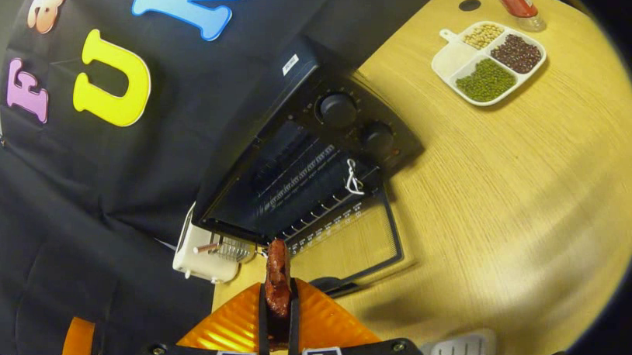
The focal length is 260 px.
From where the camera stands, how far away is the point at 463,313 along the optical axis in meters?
0.161

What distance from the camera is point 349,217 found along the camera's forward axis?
1.052ft

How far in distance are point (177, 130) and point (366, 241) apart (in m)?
0.629

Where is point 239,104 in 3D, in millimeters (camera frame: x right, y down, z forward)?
(-194, -219, 605)

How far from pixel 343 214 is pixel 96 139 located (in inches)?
33.43

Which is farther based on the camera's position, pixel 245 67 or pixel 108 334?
pixel 108 334

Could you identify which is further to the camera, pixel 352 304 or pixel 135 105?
pixel 135 105

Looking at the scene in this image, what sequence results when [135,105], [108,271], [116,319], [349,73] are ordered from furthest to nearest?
[108,271], [116,319], [135,105], [349,73]

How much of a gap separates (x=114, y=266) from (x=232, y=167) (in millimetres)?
1259

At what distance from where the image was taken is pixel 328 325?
87 mm

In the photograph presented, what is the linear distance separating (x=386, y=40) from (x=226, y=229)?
0.570 m

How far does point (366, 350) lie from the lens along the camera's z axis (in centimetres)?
6.3

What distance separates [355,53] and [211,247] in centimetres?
60.4

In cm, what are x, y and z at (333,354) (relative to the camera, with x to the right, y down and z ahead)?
(0.9, 6.5, 6.2)

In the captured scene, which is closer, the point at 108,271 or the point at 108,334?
the point at 108,334

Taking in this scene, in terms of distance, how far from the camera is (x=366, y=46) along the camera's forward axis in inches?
19.67

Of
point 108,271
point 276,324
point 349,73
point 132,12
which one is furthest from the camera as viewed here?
point 108,271

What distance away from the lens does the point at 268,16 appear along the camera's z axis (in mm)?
441

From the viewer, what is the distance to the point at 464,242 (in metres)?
0.203

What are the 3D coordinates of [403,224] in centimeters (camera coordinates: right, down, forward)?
(10.4, 6.1, 27.7)

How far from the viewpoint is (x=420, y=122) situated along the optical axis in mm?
323

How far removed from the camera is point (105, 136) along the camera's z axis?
601 millimetres

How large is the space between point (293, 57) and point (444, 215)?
0.906 ft
